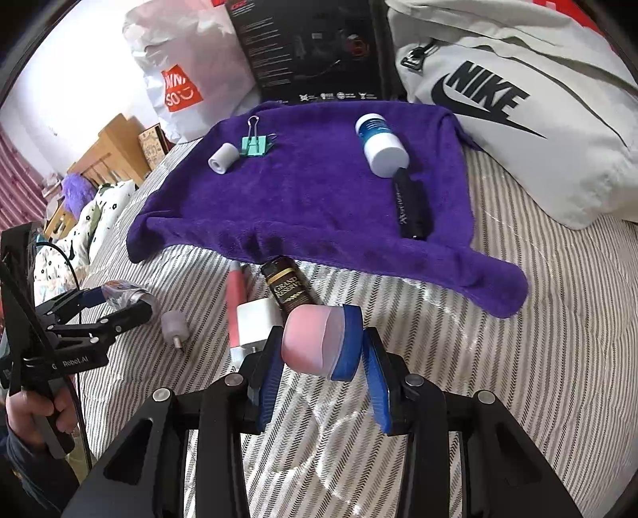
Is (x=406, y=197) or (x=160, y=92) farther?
(x=160, y=92)

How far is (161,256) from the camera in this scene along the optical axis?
9.66 inches

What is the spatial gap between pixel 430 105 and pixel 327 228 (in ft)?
0.639

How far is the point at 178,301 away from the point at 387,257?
0.192m

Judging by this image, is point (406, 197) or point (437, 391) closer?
point (437, 391)

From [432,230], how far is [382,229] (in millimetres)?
40

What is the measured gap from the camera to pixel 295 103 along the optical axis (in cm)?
34.1

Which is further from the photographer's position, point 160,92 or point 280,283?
point 160,92

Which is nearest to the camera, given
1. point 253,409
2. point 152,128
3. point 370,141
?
point 253,409

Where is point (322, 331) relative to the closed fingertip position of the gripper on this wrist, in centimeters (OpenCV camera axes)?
(-0.2, -1.0, -2.5)

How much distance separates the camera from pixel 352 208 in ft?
0.668

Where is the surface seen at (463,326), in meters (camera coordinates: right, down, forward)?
(0.093, 0.037, 0.142)

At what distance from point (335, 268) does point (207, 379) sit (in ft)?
0.434

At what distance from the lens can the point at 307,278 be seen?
18.6 centimetres

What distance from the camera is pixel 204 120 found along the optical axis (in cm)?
33.9

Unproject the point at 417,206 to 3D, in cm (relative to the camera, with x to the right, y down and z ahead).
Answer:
(7.0, -4.8, 17.0)

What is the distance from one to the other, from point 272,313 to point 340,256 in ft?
0.193

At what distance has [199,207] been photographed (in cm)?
25.8

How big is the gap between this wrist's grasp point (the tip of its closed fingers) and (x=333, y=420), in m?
0.056

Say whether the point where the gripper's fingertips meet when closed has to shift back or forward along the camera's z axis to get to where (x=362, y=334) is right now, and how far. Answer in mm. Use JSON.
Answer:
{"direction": "back", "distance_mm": 25}

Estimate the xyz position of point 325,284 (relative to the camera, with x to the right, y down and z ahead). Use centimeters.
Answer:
(0.1, 1.0, 18.0)

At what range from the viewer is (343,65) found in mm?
258

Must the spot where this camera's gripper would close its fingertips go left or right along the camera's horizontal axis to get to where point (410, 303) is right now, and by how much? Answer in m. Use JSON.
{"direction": "right", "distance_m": 0.058}

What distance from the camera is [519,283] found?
115 mm

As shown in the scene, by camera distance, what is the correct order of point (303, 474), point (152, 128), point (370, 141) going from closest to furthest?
point (303, 474)
point (370, 141)
point (152, 128)

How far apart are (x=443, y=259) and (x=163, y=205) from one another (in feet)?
1.002

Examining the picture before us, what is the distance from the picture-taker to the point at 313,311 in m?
0.112
